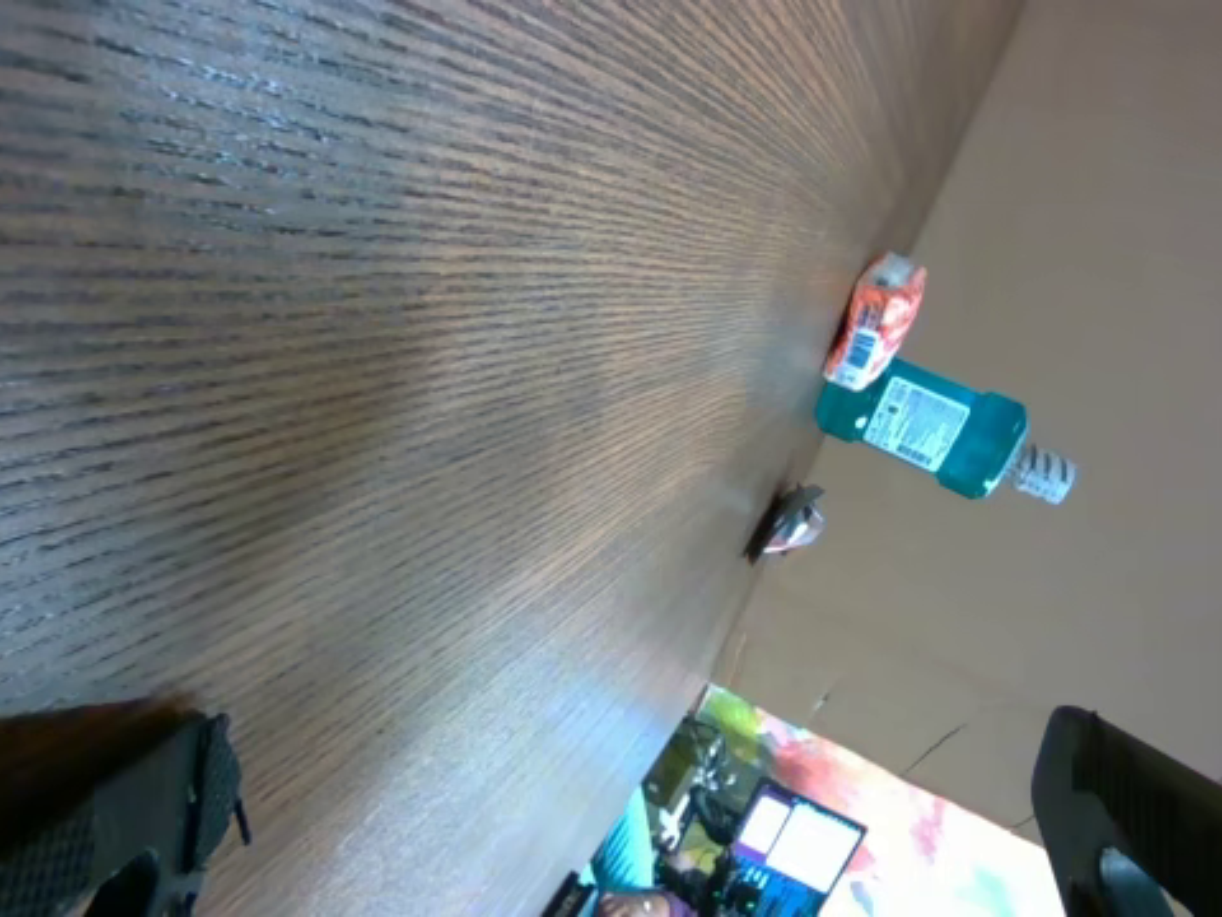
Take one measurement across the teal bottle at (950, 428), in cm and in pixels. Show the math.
Physical size ≈ 5.9 cm
Endpoints: (931, 472), (968, 391)
Size in pixels = √((968 − 931)² + (472 − 391)²) = 89 px
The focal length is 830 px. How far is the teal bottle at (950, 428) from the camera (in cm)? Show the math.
Distance from the camera = focal length × physical size ÷ size in pixels = 830 × 5.9 ÷ 89 = 55.0 cm
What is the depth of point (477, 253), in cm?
10.7
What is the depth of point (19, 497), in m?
0.064
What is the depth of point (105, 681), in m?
0.081
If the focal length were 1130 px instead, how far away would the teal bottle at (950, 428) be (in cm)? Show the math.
Distance from the camera = focal length × physical size ÷ size in pixels = 1130 × 5.9 ÷ 89 = 74.9 cm
